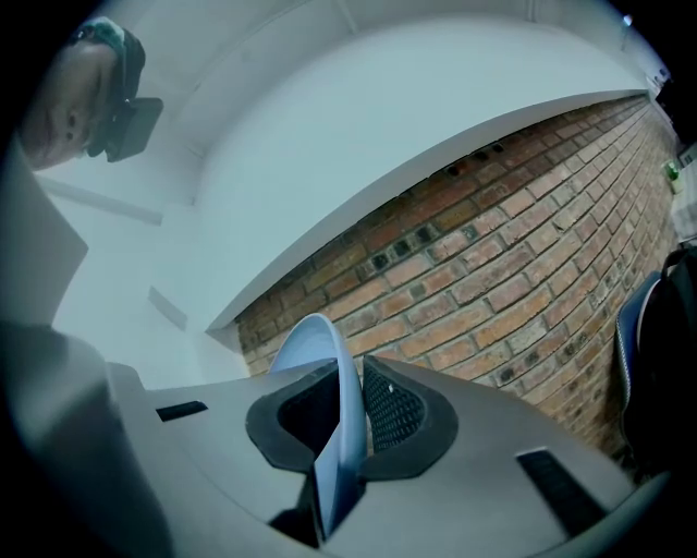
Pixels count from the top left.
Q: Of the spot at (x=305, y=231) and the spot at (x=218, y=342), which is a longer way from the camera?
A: spot at (x=218, y=342)
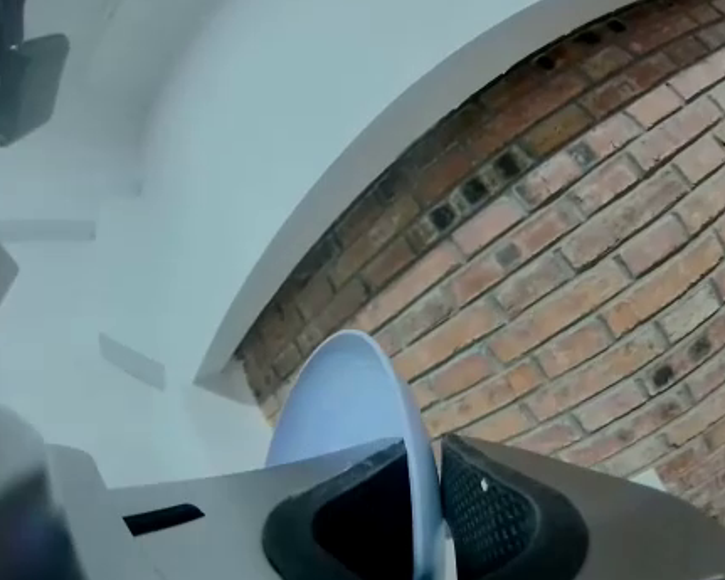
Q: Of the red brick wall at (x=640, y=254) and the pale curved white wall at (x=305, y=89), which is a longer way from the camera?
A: pale curved white wall
